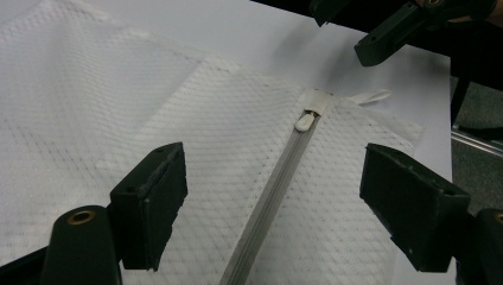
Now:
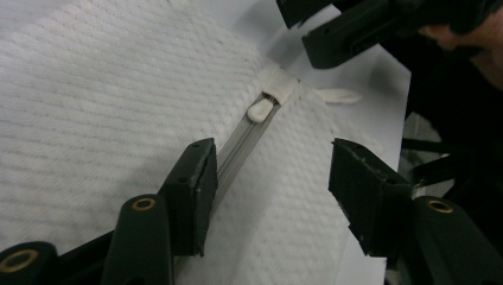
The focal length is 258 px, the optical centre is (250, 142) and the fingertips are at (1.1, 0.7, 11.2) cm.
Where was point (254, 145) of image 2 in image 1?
[305, 147]
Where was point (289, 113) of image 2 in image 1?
[328, 119]
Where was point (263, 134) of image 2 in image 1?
[311, 139]
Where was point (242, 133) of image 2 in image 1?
[294, 141]
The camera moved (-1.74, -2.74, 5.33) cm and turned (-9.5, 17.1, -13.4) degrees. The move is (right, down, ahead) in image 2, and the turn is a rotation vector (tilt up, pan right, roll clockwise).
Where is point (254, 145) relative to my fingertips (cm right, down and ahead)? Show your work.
In image 1: (305, 147)
Lens distortion: small
Corrected for the turn = (305, 147) rotated by (9.5, -17.1, 13.4) degrees = (230, 108)
Shift in y = 108 − 145 = -37 px
Pixels from centre = 108 − 142 = -34 px
Depth = (focal length × move down − pixels from centre × move ahead) / shift = (258 × (-2.74) − (-34) × 5.33) / (-37) = (-706.92 − (-181.22)) / (-37) = -525.7 / (-37) = 14.2 cm
Right of the camera = (x − centre x) × depth / focal length = (254 − 250) × 14.2 / 258 = 0.2 cm
Down from the camera = (y − centre y) × depth / focal length = (145 − 142) × 14.2 / 258 = 0.2 cm
Offset = (right, down, depth) − fingertips = (0.2, 0.2, 14.2) − (1.1, 0.7, 11.2) = (-0.9, -0.5, 3.0) cm
Between the fingers? no
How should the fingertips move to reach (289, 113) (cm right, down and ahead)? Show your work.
In image 1: (328, 119)
Lens distortion: small
Corrected for the turn = (328, 119) rotated by (9.5, -17.1, 13.4) degrees = (258, 87)
Shift in x = 258 − 289 = -31 px
Pixels from centre = 258 − 250 = 8 px
Depth = (focal length × move right − pixels from centre × move ahead) / shift = (258 × (-1.74) − 8 × 5.33) / (-31) = (-448.92 − 42.64) / (-31) = -491.56 / (-31) = 15.9 cm
Right of the camera = (x − centre x) × depth / focal length = (289 − 250) × 15.9 / 258 = 2.4 cm
Down from the camera = (y − centre y) × depth / focal length = (113 − 142) × 15.9 / 258 = -1.8 cm
Offset = (right, down, depth) − fingertips = (2.4, -1.8, 15.9) − (1.1, 0.7, 11.2) = (1.3, -2.5, 4.7) cm
Between the fingers? no
